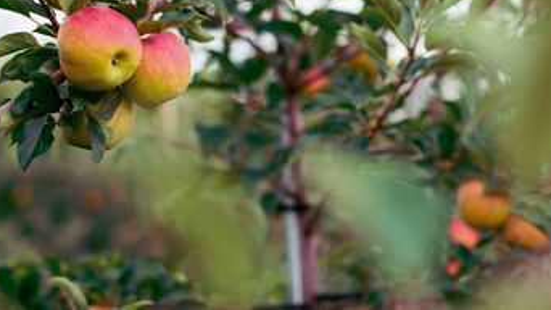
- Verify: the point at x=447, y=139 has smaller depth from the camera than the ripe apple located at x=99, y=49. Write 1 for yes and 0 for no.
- 0
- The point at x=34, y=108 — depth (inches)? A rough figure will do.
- 49 in.
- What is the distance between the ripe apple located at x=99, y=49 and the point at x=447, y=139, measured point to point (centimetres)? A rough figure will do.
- 88 cm.
